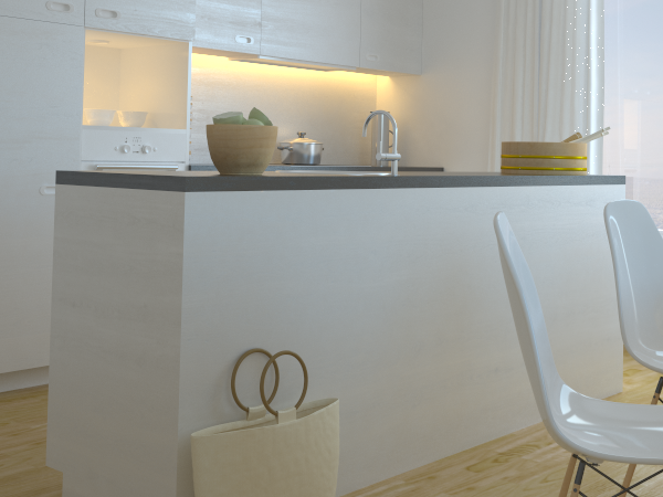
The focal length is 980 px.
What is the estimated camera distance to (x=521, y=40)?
5658mm

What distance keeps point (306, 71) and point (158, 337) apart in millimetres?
3729

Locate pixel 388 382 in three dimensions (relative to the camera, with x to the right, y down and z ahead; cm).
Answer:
(18, 42, 315)

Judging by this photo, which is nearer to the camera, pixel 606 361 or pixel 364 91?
pixel 606 361

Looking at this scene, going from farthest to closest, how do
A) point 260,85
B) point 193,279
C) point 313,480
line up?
point 260,85, point 313,480, point 193,279

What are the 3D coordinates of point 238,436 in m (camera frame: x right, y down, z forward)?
(-0.23, 0.46, 2.54)

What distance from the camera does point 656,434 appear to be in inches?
80.0

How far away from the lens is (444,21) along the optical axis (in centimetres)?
613

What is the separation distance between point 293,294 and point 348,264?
24 cm

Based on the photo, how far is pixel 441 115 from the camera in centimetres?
620

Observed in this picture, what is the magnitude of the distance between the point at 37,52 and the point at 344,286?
6.45 ft

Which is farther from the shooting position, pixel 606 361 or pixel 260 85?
pixel 260 85

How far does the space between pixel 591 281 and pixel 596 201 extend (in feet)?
1.09

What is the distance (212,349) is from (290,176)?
1.70 feet

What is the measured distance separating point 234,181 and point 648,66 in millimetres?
3442

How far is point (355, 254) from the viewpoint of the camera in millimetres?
2989

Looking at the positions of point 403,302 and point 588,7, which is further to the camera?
point 588,7

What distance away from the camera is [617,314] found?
167 inches

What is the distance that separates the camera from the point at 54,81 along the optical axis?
4216 mm

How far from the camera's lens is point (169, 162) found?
471cm

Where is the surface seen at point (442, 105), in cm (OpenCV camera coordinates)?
(71, -91, 619)

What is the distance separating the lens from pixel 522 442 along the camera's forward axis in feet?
11.7

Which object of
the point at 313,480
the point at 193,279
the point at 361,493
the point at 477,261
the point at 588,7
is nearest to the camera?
the point at 193,279
